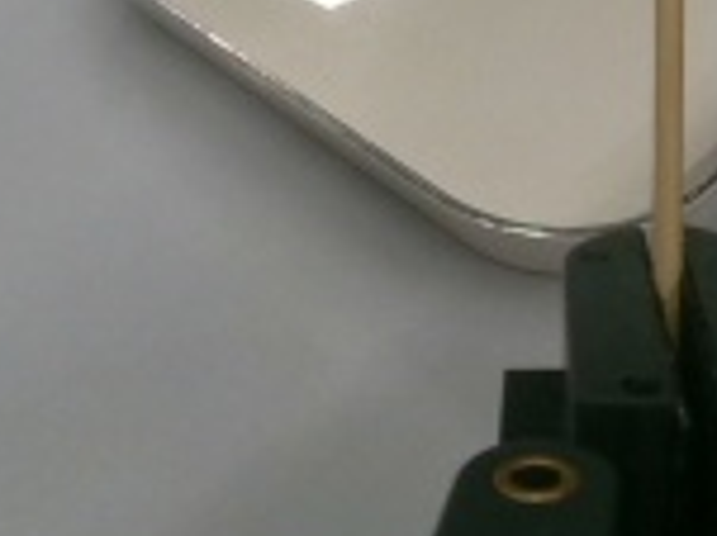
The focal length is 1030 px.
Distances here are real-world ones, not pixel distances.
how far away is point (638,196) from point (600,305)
About 3.9 inches.

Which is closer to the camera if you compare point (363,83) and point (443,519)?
Point (443,519).

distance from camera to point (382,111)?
About 7.9 inches.

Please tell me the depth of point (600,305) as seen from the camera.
About 3.4 inches.

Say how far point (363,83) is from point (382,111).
About 0.4 inches.

